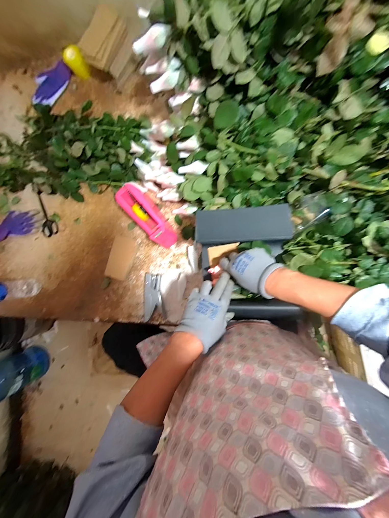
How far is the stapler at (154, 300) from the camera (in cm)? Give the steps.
Opposite edges: (148, 273), (149, 321)
True size across the view ≈ 15.6 cm
Size in the image = √((149 − 148)² + (321 − 273)²) = 48 px
Focal length ≈ 180 px
Depth = focal length × true size ÷ size in the image = 180 × 15.6 ÷ 48 = 58.5 cm
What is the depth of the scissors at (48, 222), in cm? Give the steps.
Opposite edges: (36, 193), (57, 233)
True size across the view ≈ 16.6 cm
Size in the image = √((57 − 36)² + (233 − 193)²) = 45 px
Depth = focal length × true size ÷ size in the image = 180 × 16.6 ÷ 45 = 66.4 cm
